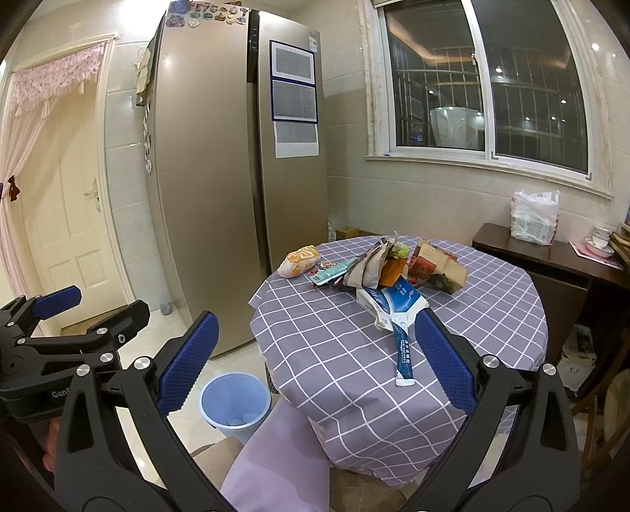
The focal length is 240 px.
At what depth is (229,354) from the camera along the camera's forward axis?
1150mm

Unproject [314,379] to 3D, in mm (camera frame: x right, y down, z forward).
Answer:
(-3, 159, 250)

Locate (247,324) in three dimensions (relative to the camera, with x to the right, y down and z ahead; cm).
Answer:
(-36.6, 43.1, 119.5)

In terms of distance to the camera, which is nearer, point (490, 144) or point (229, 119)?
point (229, 119)

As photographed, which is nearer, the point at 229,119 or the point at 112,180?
the point at 229,119

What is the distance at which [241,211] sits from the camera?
1.04 m

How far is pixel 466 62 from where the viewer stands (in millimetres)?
985

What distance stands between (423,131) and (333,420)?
1.65 meters

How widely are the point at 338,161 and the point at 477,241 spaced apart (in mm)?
1235

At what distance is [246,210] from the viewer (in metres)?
1.06

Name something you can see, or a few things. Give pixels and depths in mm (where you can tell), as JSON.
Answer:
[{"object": "yellow bread bag", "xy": [299, 260], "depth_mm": 471}, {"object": "white plastic bag", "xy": [534, 217]}, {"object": "brown paper bag", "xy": [439, 266], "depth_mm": 366}, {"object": "long blue sachet", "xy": [404, 353], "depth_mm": 253}, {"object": "dark sideboard", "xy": [551, 256]}, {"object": "bin", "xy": [235, 406], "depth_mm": 762}]

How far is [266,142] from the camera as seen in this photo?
103.8cm

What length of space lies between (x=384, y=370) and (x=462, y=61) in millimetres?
1716

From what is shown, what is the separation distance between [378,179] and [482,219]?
0.74 meters

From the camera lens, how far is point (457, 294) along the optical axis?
0.39m

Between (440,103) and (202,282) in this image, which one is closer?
(202,282)

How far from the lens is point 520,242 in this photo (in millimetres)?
782

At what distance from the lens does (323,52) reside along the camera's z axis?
5.084ft
